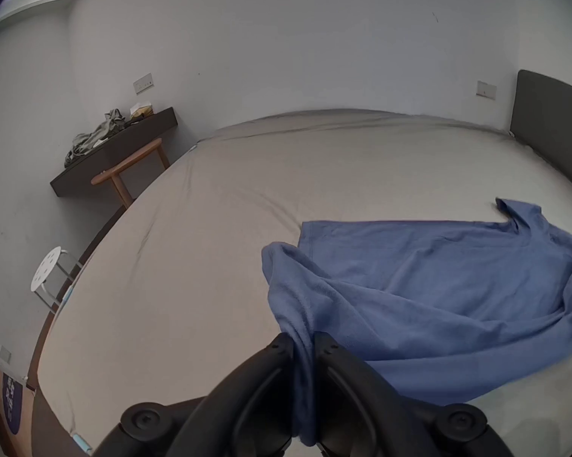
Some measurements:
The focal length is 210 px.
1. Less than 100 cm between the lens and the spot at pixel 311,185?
Yes
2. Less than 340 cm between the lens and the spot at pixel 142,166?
Yes
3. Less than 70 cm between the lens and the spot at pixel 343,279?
Yes
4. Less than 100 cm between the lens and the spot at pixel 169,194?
Yes
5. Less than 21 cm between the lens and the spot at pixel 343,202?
No
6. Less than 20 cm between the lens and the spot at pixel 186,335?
No
